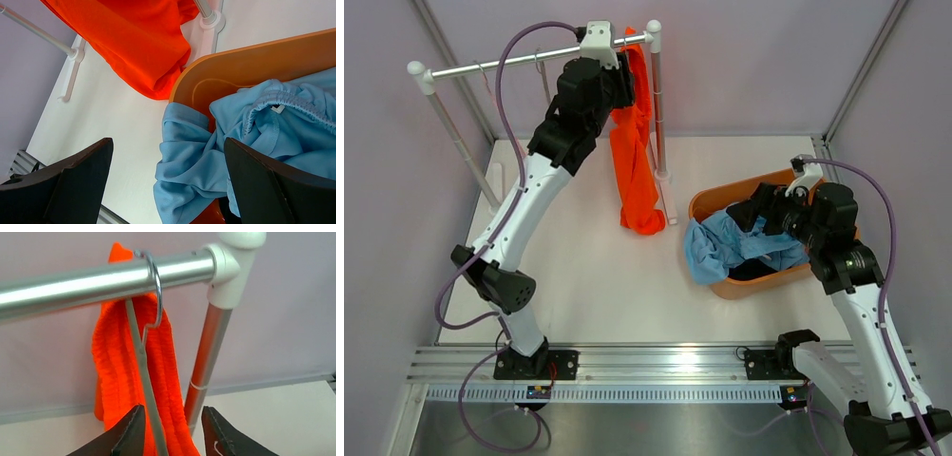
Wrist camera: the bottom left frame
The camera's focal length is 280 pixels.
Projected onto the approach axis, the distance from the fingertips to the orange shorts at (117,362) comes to 11 centimeters.
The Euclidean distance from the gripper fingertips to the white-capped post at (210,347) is 12 centimeters.
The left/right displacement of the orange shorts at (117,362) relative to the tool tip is 6 centimeters left.
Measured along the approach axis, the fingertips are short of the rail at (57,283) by 4 centimeters.
